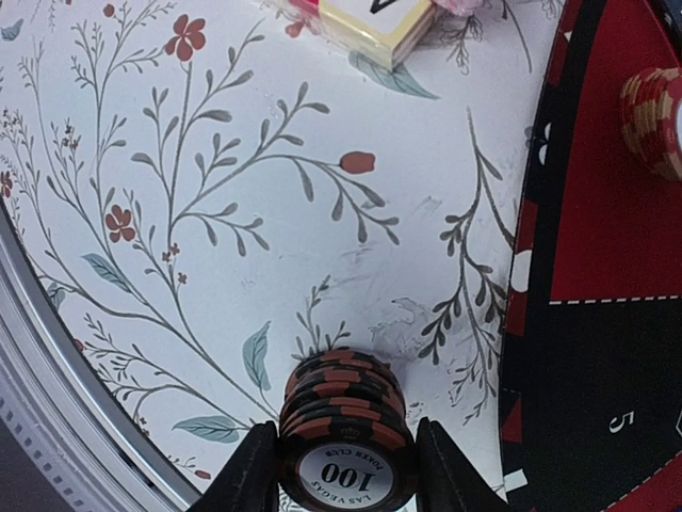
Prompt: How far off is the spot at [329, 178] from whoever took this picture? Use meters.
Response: 0.115

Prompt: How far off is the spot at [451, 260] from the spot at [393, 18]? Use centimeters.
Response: 7.6

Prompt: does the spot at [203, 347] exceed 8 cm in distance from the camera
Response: Yes

